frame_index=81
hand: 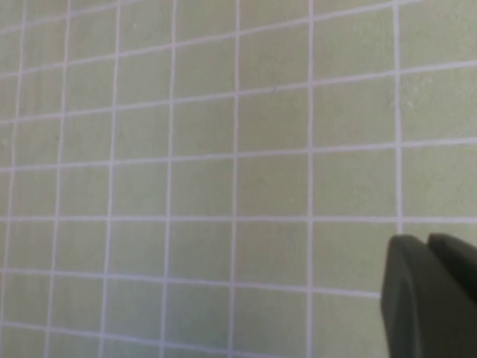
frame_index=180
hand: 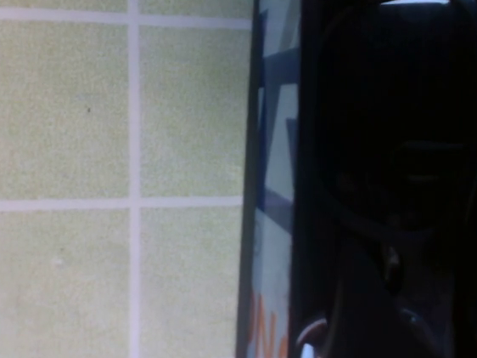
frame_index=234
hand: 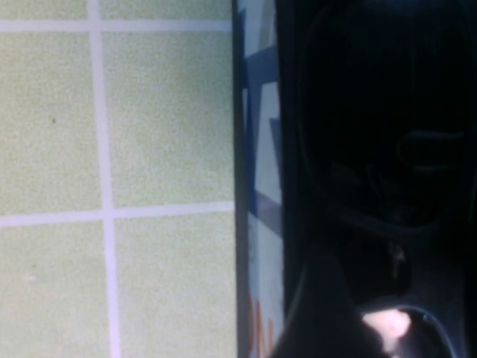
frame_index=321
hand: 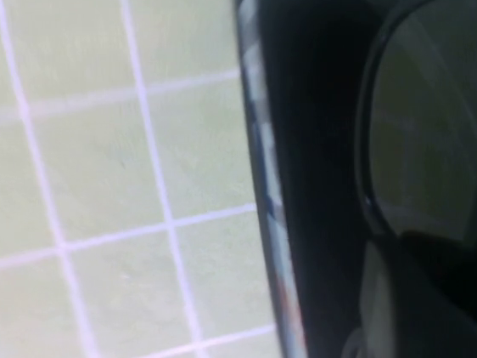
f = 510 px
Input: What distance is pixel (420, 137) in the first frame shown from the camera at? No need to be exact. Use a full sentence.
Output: In camera coordinates, pixel (420, 137) in the first frame shown has a depth of 28 cm.
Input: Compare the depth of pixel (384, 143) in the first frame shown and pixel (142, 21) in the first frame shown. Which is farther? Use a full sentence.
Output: Measured from the camera, the farther of pixel (384, 143) in the first frame shown and pixel (142, 21) in the first frame shown is pixel (142, 21) in the first frame shown.
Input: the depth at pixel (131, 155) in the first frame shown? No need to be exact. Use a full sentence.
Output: In camera coordinates, pixel (131, 155) in the first frame shown has a depth of 35 cm.
